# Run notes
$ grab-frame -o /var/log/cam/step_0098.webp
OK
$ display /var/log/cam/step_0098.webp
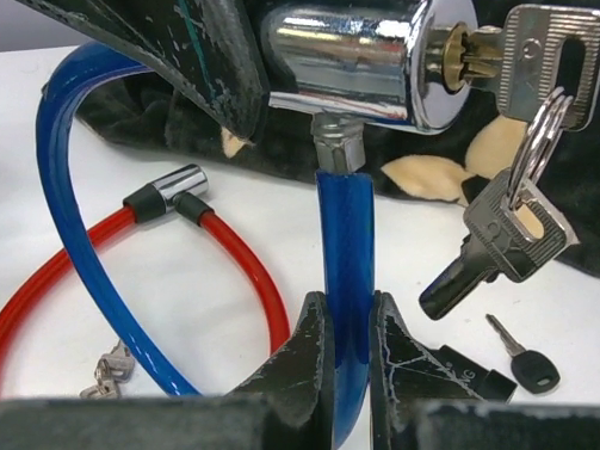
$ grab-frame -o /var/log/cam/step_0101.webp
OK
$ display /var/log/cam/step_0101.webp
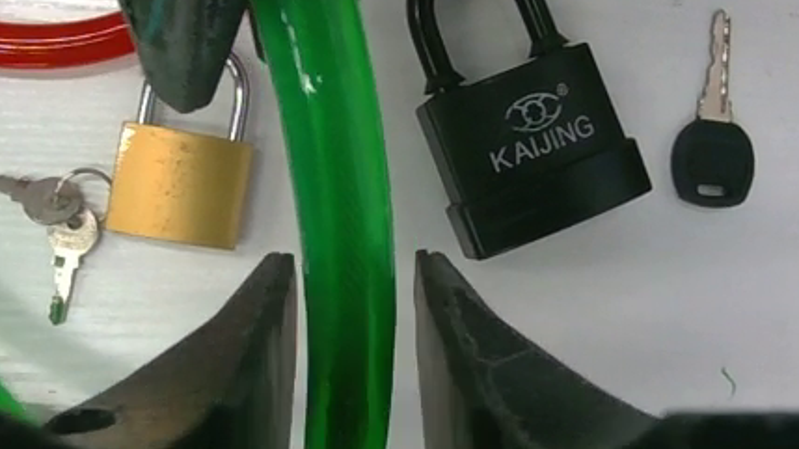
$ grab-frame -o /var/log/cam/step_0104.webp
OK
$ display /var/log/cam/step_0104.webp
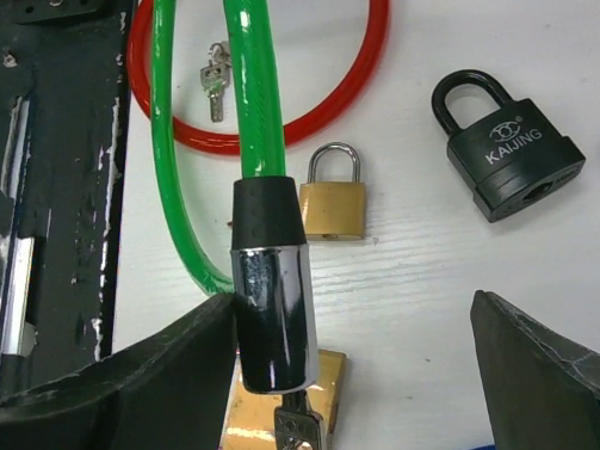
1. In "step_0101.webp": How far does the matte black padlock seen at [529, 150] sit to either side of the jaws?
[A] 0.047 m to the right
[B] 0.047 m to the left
A
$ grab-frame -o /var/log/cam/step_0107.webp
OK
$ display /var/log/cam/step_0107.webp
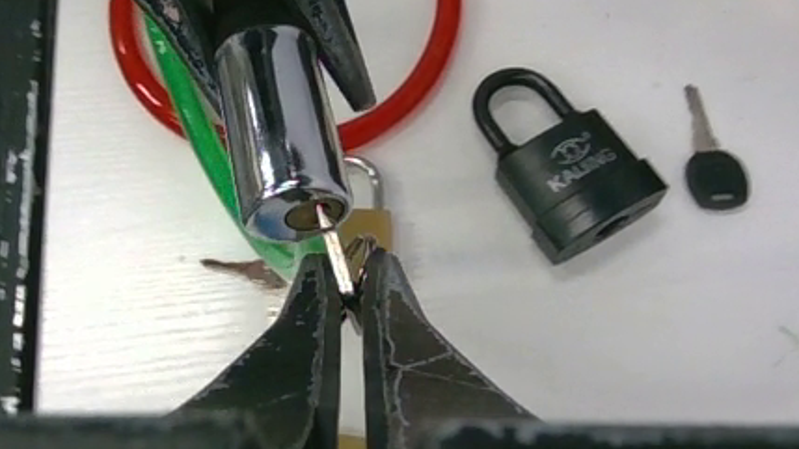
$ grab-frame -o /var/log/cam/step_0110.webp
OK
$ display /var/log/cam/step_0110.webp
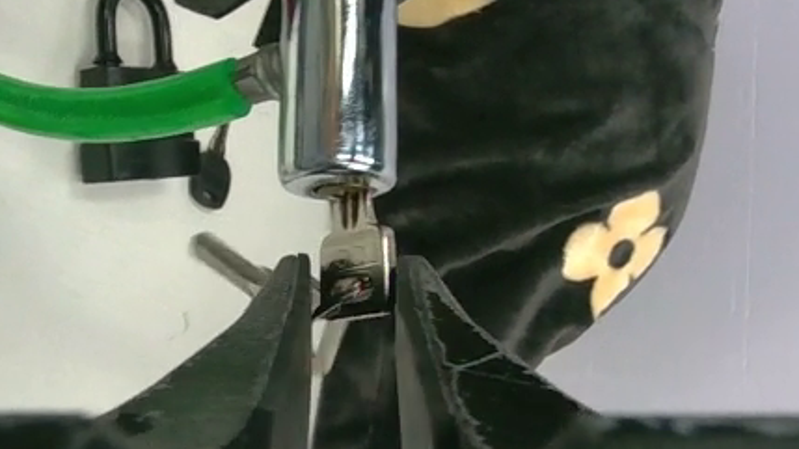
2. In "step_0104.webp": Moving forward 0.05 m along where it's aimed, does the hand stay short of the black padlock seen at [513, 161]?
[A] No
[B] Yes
B
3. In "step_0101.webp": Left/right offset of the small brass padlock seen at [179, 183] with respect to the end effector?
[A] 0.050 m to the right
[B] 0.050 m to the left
B
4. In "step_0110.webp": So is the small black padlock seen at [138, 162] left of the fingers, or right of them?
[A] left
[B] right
A
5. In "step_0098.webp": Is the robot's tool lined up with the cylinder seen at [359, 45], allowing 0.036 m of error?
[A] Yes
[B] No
B
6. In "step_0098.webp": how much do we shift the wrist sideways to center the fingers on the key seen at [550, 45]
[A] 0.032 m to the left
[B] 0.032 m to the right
B
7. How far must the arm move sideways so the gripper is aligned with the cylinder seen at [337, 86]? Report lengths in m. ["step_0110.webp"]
0.003 m to the left
